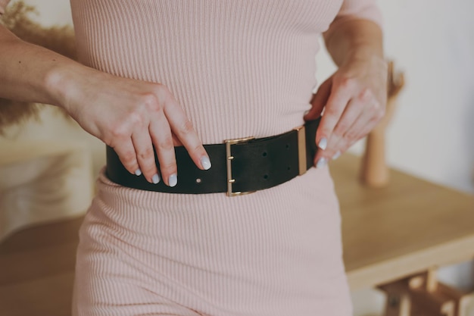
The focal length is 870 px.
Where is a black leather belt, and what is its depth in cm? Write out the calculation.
Location: (233, 164)
Edges: (110, 179), (316, 149)
Apparent span = sqrt((316 - 110)^2 + (179 - 149)^2) = 208 px
Actual span ≈ 24.1 cm
Distance from the camera = focal length * actual span / apparent span = 870 * 24.1 / 208 = 100.8 cm
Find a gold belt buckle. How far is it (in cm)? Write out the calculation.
Location: (229, 165)
Edges: (232, 195), (235, 139)
Apparent span = sqrt((235 - 232)^2 + (195 - 139)^2) = 56 px
Actual span ≈ 6.5 cm
Distance from the camera = focal length * actual span / apparent span = 870 * 6.5 / 56 = 101.0 cm
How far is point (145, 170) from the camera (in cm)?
96.3
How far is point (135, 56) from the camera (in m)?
0.970
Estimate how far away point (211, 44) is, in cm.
96.3
